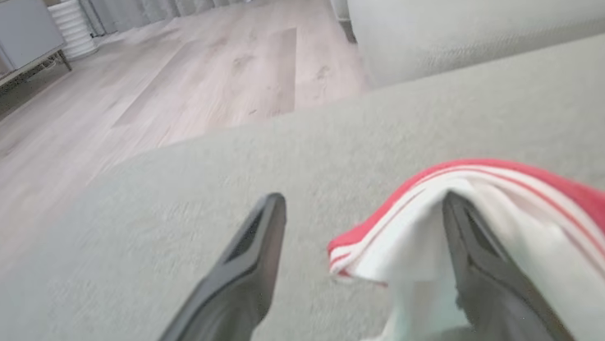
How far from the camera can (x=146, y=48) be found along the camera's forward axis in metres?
2.718

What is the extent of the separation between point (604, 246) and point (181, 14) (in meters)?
3.834

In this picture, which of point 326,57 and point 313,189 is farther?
point 326,57

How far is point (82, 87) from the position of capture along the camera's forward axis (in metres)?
2.256

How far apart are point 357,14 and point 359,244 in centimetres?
117.4

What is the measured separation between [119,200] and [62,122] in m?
1.717

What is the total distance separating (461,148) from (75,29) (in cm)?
322.4

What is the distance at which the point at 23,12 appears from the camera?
2.362m

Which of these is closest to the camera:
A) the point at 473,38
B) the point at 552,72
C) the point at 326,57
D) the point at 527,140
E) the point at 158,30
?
the point at 527,140

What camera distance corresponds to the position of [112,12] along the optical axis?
11.544ft

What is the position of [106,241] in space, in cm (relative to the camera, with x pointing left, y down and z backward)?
(13.7, 5.0, -30.2)

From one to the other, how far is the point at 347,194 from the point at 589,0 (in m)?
0.540

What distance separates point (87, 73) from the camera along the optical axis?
8.321ft

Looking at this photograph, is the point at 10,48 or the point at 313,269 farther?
the point at 10,48

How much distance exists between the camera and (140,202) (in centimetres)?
33.6

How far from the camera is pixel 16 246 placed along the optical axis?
107.5 cm

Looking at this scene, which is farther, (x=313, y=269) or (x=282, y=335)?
(x=313, y=269)

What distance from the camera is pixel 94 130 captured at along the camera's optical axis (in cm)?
165.4

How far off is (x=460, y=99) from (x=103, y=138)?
1.502 metres

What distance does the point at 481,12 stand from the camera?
22.64 inches

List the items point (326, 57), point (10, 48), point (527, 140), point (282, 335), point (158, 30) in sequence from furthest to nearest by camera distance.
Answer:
point (158, 30) > point (10, 48) > point (326, 57) > point (527, 140) > point (282, 335)

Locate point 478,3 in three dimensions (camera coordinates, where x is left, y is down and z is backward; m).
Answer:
(-0.278, -0.265, -0.598)

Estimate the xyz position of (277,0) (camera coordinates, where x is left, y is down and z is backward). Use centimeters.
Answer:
(18.0, -129.8, -310.8)
